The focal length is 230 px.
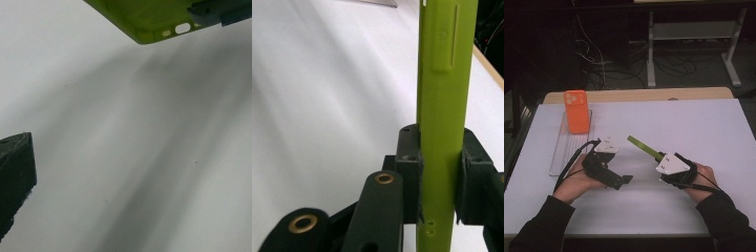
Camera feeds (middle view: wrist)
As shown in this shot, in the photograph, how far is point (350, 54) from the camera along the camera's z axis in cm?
23.4

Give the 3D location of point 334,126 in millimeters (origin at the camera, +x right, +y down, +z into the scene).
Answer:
(-32, 0, 180)

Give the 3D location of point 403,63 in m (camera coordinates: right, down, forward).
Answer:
(0.031, -0.074, 0.267)

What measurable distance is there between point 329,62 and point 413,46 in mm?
132

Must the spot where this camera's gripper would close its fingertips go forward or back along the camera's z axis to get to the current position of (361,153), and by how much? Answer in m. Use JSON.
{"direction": "forward", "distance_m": 0.067}

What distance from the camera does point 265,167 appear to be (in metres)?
0.144

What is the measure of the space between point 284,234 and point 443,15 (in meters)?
0.070

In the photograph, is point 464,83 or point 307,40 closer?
point 464,83

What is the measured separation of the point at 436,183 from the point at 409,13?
332 mm

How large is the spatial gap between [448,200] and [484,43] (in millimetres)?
1714

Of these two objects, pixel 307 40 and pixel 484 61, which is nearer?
pixel 307 40

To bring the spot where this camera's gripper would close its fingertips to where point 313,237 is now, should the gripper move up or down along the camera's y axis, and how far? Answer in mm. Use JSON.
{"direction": "down", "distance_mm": 19}

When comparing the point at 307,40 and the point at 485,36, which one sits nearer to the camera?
the point at 307,40

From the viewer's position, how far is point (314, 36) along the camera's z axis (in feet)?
0.738

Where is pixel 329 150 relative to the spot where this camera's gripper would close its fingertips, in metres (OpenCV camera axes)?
(-0.059, 0.011, 0.057)

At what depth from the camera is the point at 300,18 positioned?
0.755 ft

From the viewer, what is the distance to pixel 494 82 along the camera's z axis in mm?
359

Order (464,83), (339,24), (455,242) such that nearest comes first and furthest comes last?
(464,83) → (455,242) → (339,24)

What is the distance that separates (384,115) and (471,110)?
0.132 meters

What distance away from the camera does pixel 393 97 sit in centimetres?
22.7

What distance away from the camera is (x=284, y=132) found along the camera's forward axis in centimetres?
16.1

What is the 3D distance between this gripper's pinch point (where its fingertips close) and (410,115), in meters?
0.115

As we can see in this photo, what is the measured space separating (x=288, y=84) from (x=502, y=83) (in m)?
0.404

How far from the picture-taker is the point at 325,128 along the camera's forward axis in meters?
0.175

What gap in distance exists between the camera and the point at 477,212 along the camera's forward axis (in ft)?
0.239

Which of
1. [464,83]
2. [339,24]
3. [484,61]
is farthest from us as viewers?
[484,61]

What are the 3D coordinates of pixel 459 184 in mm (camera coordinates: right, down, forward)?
(28, 20, 76)
